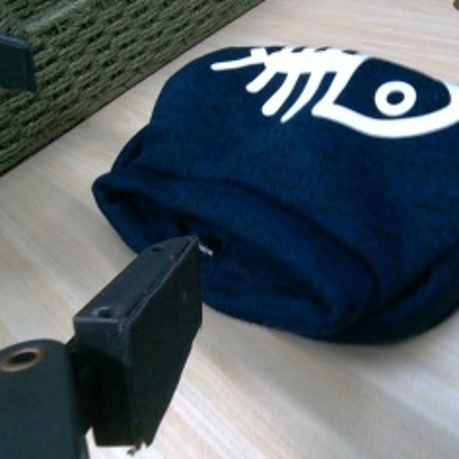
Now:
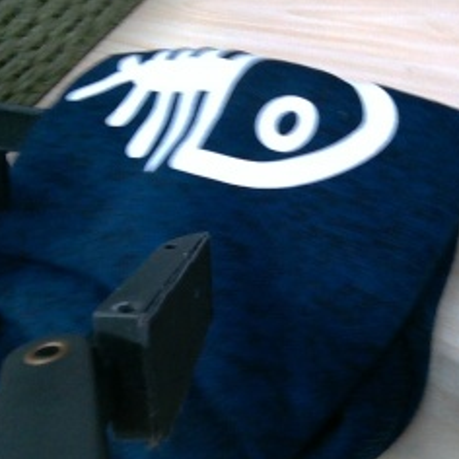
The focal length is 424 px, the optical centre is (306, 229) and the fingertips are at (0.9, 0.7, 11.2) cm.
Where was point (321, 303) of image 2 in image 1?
[419, 204]
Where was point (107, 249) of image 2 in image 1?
[259, 162]
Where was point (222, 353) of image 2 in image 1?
[358, 220]
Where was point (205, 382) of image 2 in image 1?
[345, 232]
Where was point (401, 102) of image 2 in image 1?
out of view
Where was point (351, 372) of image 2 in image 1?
[441, 242]
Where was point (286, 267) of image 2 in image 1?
[394, 184]
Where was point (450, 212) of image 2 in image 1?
out of view
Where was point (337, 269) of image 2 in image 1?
[431, 184]
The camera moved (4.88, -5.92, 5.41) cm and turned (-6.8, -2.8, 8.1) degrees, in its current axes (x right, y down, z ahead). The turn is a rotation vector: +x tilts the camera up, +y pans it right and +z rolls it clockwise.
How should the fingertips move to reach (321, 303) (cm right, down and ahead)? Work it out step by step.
Match in image 1: (419, 204)
Lens distortion: small
With the camera's turn undone = (419, 204) rotated by (6.8, 2.8, -8.1) degrees = (435, 135)
Disparity in y = 135 - 303 = -168 px
Pixels from centre = 135 - 229 = -94 px
Depth = (focal length · move down - pixels from centre · move ahead) / disparity = (424 · (-5.92) - (-94) · 5.41) / (-168) = (-2510.08 - (-508.54)) / (-168) = -2001.54 / (-168) = 11.9 cm
Right of the camera = (x - centre x) · depth / focal length = (321 - 306) · 11.9 / 424 = 0.4 cm
Down from the camera = (y - centre y) · depth / focal length = (303 - 229) · 11.9 / 424 = 2.1 cm
Offset = (right, down, depth) - fingertips = (0.4, 2.1, 11.9) - (0.9, 0.7, 11.2) = (-0.5, 1.4, 0.7) cm
Is that point where the fingertips would close? maybe
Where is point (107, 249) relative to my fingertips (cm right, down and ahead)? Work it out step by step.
Match in image 1: (259, 162)
Lens distortion: small
With the camera's turn undone = (259, 162) rotated by (6.8, 2.8, -8.1) degrees = (266, 116)
Disparity in x = 266 - 107 = 159 px
Pixels from centre = 266 - 306 = -40 px
Depth = (focal length · move right - pixels from centre · move ahead) / disparity = (424 · 4.88 - (-40) · 5.41) / 159 = (2069.12 - (-216.4)) / 159 = 2285.52 / 159 = 14.4 cm
Right of the camera = (x - centre x) · depth / focal length = (107 - 306) · 14.4 / 424 = -6.8 cm
Down from the camera = (y - centre y) · depth / focal length = (249 - 229) · 14.4 / 424 = 0.7 cm
Offset = (right, down, depth) - fingertips = (-6.8, 0.7, 14.4) - (0.9, 0.7, 11.2) = (-7.7, 0.0, 3.2) cm
Is that point where the fingertips would close? no
